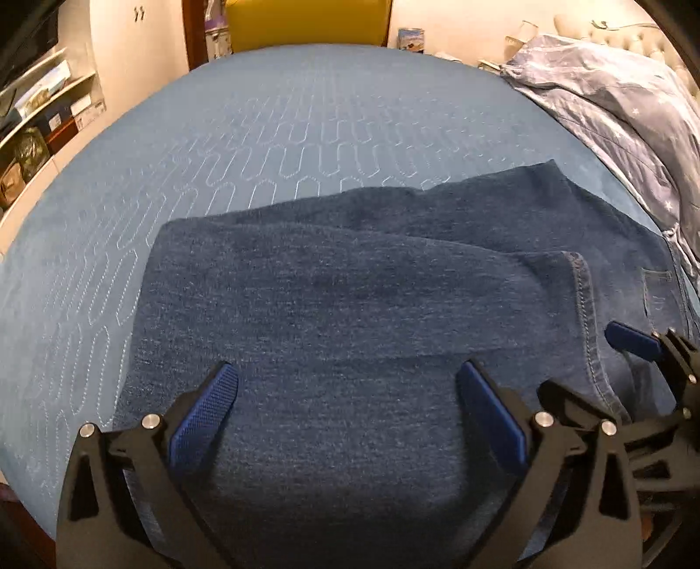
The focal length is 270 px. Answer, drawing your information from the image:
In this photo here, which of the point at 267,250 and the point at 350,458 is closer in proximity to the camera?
the point at 350,458

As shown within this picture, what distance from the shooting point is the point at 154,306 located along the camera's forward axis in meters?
0.113

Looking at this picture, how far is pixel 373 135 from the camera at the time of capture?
0.268 metres

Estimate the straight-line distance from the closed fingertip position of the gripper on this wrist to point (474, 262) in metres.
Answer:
0.083

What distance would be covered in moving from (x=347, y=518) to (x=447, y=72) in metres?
1.036

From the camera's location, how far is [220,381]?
0.090m

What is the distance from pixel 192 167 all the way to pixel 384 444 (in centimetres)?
28.3

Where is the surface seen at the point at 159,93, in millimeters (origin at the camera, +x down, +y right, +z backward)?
(-557, -543, -469)

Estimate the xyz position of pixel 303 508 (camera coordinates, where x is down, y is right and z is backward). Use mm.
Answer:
(83, -17, -77)

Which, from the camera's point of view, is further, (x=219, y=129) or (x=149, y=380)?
(x=219, y=129)

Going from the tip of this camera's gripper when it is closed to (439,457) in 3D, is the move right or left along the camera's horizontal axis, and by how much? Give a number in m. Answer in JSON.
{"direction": "right", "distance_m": 0.037}

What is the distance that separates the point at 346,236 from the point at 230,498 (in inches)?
5.16

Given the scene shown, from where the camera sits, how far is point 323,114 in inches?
11.68

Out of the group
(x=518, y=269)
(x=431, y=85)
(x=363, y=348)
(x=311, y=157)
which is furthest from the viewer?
(x=431, y=85)

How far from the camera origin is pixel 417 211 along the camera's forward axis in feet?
0.542

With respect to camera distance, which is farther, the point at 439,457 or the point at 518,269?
the point at 518,269

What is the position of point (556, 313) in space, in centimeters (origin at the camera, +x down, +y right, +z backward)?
(1.4, 12.2, -12.6)

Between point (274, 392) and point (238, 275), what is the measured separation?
2.34 inches

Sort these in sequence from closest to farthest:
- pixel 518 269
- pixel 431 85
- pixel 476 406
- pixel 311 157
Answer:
1. pixel 476 406
2. pixel 518 269
3. pixel 311 157
4. pixel 431 85

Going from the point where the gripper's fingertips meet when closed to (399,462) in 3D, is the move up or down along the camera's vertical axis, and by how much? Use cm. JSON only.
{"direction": "down", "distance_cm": 3.3}

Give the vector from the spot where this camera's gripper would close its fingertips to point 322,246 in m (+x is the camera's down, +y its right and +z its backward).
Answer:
(-0.056, -0.013, 0.000)

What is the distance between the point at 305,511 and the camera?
7.6cm

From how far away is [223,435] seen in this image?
0.089 metres

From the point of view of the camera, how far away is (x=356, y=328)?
11.8 cm

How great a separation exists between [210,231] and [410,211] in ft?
0.398

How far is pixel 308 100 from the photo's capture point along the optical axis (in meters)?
0.331
